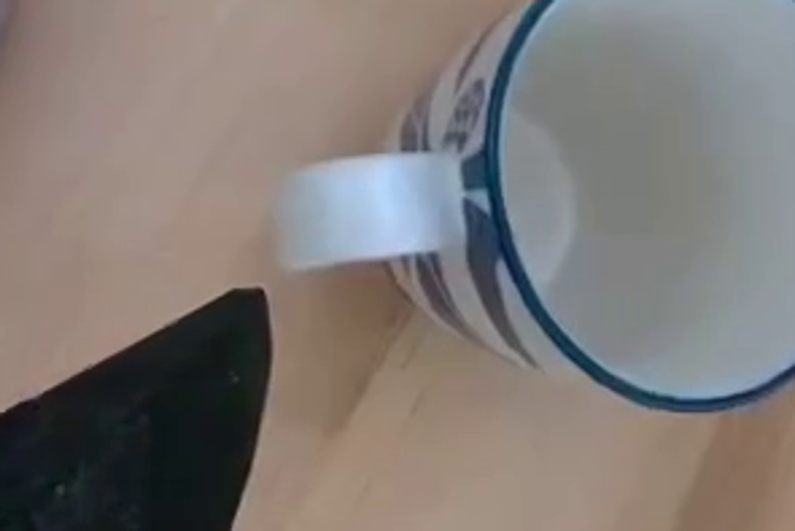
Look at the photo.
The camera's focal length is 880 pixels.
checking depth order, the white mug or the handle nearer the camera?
The handle

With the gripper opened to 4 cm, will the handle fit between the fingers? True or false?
True

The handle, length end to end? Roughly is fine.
3 cm

